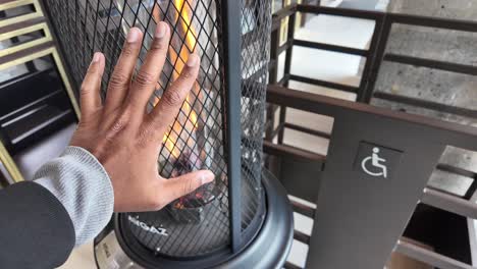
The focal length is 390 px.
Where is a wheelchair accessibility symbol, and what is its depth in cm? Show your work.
Position in the image: (374, 164)
Opposite edges: (370, 156), (384, 177)
Size in pixels = sqrt((384 - 370)^2 + (177 - 156)^2) = 25 px
Physical size: about 5.5 cm
Depth = focal length * physical size / size in pixels = 390 * 5.5 / 25 = 85.8 cm
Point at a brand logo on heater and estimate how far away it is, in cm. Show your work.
Position in the image: (148, 227)
Opposite edges: (128, 219), (168, 234)
Size in pixels = sqrt((168 - 128)^2 + (234 - 219)^2) = 43 px
Physical size: about 8.7 cm
Depth = focal length * physical size / size in pixels = 390 * 8.7 / 43 = 78.9 cm
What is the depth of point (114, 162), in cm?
52.7
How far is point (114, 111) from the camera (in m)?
0.528
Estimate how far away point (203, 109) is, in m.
0.649
